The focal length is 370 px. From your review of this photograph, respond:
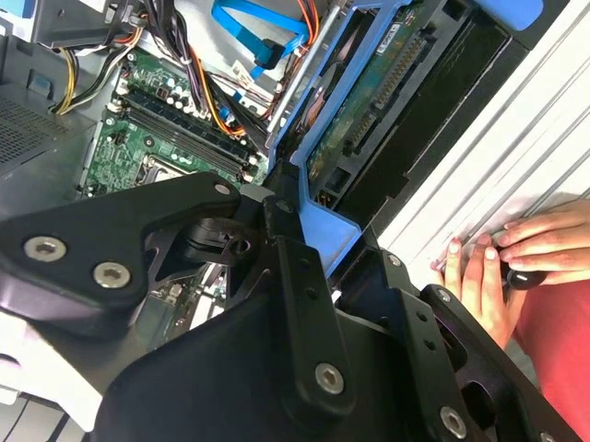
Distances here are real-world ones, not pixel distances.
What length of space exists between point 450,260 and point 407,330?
1.353 ft

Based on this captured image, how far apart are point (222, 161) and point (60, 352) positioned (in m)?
0.348

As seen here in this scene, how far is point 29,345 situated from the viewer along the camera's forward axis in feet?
0.210

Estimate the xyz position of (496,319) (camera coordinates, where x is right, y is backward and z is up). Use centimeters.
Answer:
(25.3, -45.2, -12.6)

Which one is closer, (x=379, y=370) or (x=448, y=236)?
(x=379, y=370)

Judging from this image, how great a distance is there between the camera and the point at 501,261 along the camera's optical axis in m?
0.441

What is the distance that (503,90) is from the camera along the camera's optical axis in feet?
1.240

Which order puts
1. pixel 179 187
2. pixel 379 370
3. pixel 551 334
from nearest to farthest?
pixel 379 370 → pixel 179 187 → pixel 551 334

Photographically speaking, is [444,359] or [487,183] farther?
[487,183]

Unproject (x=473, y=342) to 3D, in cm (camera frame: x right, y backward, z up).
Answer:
(5.1, -10.4, -3.5)

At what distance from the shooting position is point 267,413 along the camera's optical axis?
6.2 centimetres

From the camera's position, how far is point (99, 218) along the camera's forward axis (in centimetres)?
7.9

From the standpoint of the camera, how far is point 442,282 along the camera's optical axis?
1.566ft

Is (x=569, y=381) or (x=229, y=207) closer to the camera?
(x=229, y=207)

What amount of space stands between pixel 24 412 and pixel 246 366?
185.5cm

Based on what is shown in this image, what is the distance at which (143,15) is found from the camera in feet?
1.013

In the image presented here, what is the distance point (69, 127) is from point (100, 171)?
2.50 inches

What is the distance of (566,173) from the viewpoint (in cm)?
41.9

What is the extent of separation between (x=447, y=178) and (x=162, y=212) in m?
0.401

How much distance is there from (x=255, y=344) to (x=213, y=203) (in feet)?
0.150

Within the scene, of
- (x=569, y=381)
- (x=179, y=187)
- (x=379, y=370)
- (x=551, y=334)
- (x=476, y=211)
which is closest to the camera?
(x=379, y=370)

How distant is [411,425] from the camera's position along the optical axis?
7.0cm

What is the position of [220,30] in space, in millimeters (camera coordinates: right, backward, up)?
(-72, -356, 184)
